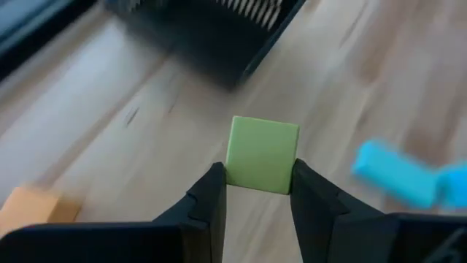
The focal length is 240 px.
Prompt: Please check if the lime green block's width goes beyond 6 centimeters.
Response: No.

Prompt: Quick one: depth of the lime green block?
Response: Roughly 9.8 centimeters.

